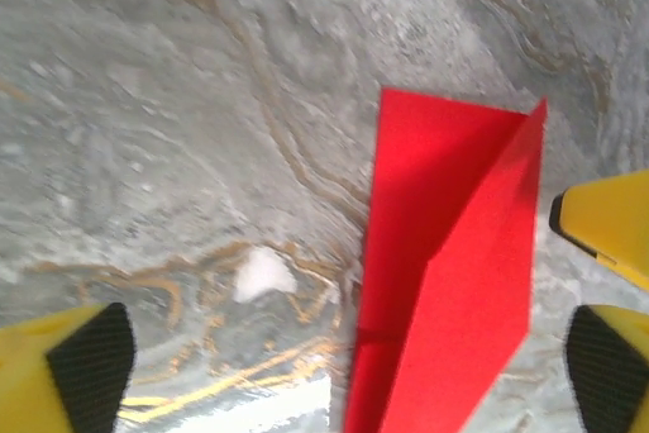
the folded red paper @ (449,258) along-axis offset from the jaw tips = 7.5 centimeters.
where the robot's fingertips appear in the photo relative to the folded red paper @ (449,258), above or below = Below.
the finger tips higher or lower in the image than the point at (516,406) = Higher.
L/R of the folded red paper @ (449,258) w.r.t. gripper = Right.
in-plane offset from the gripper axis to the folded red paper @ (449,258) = Right by 3.7 centimeters, down by 4.2 centimeters.
